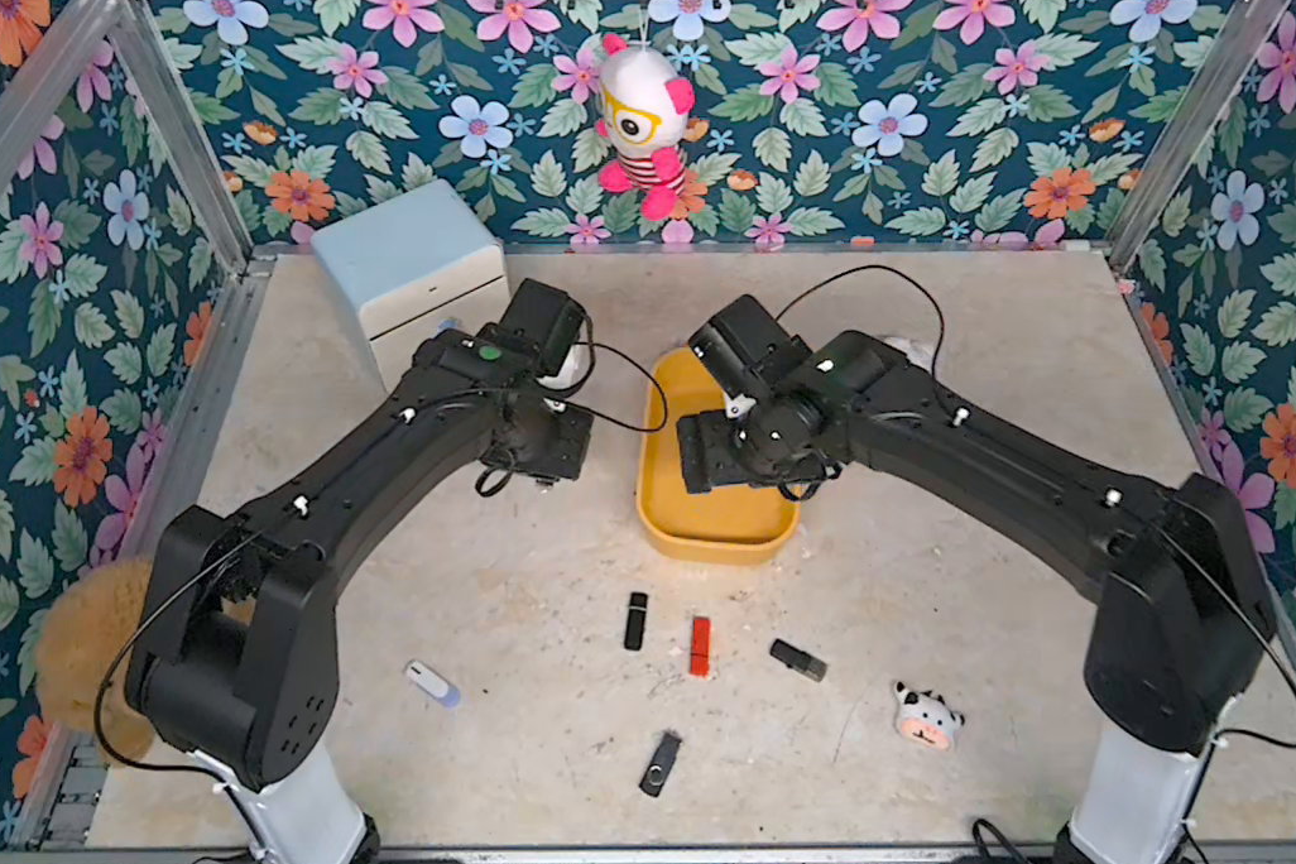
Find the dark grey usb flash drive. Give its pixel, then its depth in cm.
(788, 654), 88.6 cm
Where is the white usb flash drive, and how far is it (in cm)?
(423, 676), 87.2 cm
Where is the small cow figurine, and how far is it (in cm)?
(929, 720), 82.6 cm
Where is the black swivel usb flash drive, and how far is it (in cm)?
(656, 776), 81.3 cm
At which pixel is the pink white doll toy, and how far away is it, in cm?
(647, 110), 99.1 cm
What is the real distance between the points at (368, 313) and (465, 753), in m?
0.44
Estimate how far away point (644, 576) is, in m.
0.94
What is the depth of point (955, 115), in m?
1.11
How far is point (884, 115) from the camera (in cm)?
111.4
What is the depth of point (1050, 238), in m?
1.26
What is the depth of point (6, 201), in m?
0.84
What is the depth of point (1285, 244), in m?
0.97
